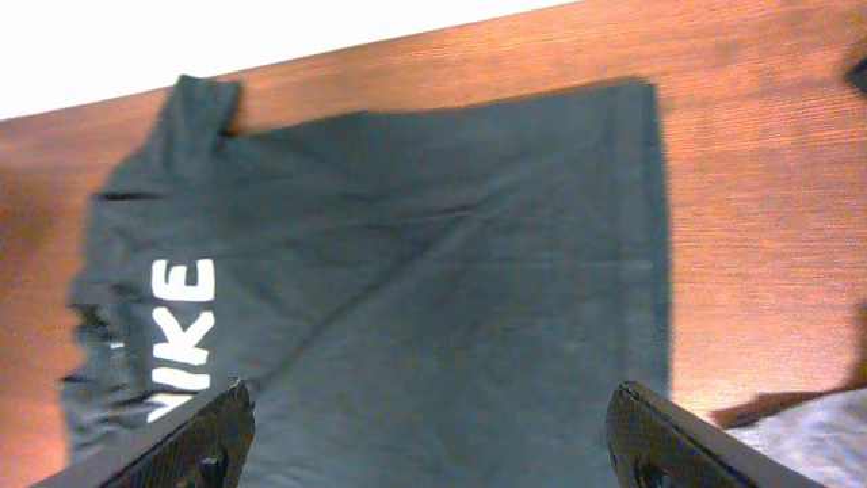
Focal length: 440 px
Depth-wise, along the approach, the light grey garment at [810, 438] lies in front of the fingers by 14.7 cm.
The horizontal and vertical correction to target the light grey garment is 26.1 cm to the right and 17.5 cm down.
For the fingers to line up with the fabric at [393, 263], the hand should shift 3.7 cm to the left.
